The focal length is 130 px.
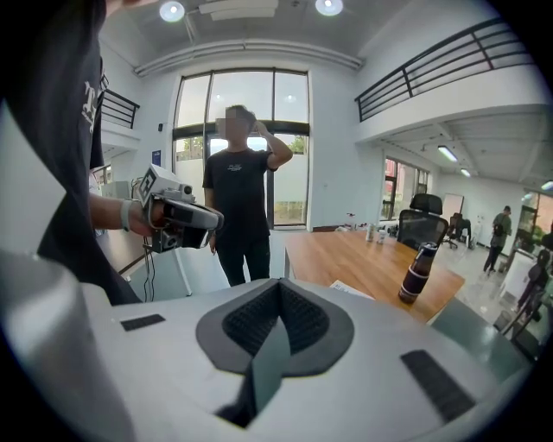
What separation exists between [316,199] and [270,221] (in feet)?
4.280

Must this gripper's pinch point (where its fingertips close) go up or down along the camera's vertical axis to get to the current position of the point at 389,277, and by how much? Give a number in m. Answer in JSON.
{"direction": "down", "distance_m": 0.261}

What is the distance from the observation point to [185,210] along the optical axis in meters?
0.182

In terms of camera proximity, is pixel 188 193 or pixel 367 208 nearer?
pixel 188 193

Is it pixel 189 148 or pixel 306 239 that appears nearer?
pixel 306 239

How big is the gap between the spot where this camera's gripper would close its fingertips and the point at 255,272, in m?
0.966

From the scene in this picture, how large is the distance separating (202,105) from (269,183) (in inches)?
110.47

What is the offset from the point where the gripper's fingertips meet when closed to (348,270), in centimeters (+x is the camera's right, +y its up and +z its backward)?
(38.1, -23.2, -50.3)

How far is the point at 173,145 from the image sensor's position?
2.658m

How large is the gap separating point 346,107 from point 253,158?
3727 millimetres

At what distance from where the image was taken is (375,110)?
2.132 meters

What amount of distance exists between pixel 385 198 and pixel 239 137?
4970mm

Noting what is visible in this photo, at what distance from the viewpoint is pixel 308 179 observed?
10.843 feet

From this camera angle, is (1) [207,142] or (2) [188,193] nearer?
(2) [188,193]

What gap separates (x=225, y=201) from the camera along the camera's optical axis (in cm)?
77.4

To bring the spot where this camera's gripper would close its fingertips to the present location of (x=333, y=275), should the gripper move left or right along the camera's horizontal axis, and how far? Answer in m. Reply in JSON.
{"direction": "right", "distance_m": 0.280}

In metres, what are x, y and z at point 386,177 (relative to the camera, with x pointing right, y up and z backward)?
(3.659, 1.316, -3.539)

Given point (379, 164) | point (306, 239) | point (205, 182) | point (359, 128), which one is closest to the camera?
point (205, 182)

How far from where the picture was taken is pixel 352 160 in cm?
299.4

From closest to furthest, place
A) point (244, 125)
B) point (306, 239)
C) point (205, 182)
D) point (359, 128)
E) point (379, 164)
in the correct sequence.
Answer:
point (244, 125), point (205, 182), point (306, 239), point (359, 128), point (379, 164)

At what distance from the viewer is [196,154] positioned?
286.0 centimetres

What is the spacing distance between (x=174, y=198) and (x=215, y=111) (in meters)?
3.843

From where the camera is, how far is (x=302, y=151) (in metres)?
3.180

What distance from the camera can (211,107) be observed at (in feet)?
8.447

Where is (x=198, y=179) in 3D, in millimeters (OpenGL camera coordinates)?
(-2055, 949, -3020)

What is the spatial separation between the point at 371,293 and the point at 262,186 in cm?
82.9

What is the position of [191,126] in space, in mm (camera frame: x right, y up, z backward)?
(-2224, 2329, -2608)
